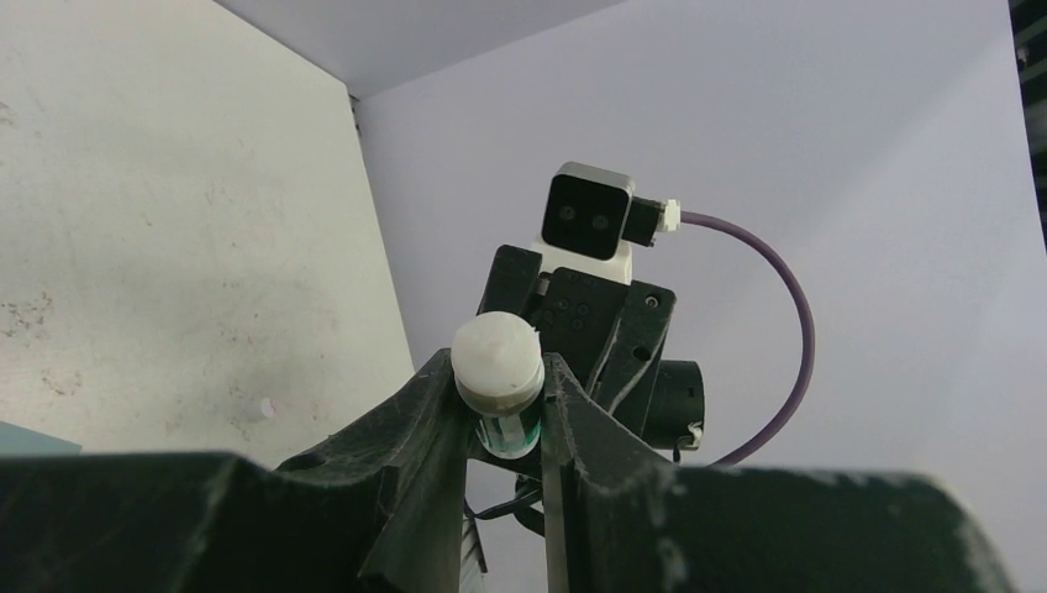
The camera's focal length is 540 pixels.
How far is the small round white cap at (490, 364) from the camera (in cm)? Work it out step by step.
Physical size ≈ 1.9 cm
Endpoints: (454, 372), (541, 355)
Size in pixels = √((541 − 454)² + (372 − 355)²) = 89 px
Distance = focal length × physical size / size in pixels = 540 × 1.9 / 89 = 11.5 cm
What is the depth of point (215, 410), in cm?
47.0
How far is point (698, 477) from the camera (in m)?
0.033
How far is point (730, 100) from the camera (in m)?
0.805
